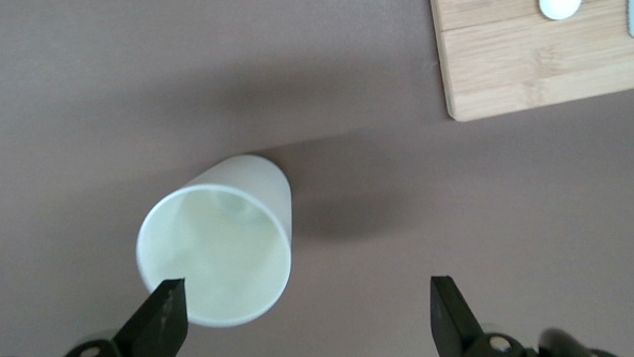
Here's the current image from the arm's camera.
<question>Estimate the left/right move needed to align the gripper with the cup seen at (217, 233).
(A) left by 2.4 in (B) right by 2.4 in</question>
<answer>(A)</answer>
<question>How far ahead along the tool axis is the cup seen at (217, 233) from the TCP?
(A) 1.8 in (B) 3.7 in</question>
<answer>(B)</answer>
